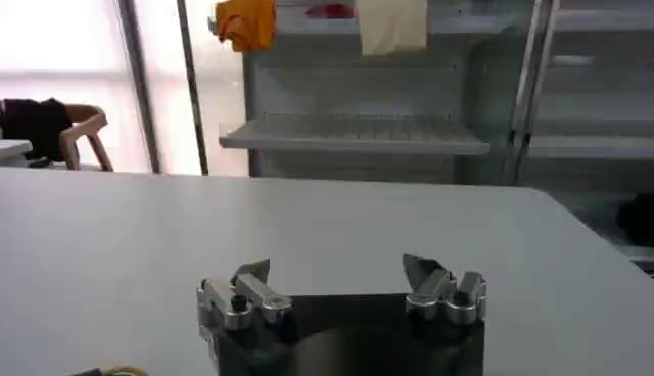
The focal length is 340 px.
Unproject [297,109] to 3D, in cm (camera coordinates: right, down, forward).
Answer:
(-14.3, -36.8, 147.2)

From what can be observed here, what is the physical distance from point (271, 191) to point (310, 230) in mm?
149

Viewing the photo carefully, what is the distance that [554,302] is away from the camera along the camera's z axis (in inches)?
12.06

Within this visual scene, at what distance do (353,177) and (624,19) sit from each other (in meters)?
1.01

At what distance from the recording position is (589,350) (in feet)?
0.84

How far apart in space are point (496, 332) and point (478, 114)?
123.3 cm

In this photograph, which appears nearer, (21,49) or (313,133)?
(313,133)

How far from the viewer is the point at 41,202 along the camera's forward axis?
1.723 feet

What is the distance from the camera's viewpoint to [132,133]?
1925 mm

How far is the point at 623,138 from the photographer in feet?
3.60

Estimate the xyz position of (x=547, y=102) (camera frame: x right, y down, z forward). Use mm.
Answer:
(834, -354, 1292)

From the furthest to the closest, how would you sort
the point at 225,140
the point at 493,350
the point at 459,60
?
1. the point at 459,60
2. the point at 225,140
3. the point at 493,350

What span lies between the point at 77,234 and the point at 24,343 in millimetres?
194

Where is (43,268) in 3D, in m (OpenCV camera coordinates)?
(-0.311, 0.079, 0.362)

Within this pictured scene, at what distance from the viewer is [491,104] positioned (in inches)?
49.83

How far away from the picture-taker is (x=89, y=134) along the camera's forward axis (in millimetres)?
1498

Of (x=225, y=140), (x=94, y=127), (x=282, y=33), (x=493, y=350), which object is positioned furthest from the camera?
(x=94, y=127)

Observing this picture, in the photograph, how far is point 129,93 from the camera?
183.6 cm

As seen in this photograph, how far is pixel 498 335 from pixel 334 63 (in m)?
1.29

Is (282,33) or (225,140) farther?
(225,140)

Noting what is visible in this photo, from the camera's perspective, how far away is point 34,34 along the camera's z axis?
1.79 metres

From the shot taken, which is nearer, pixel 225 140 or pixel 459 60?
pixel 225 140

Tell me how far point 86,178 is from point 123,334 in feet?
1.56
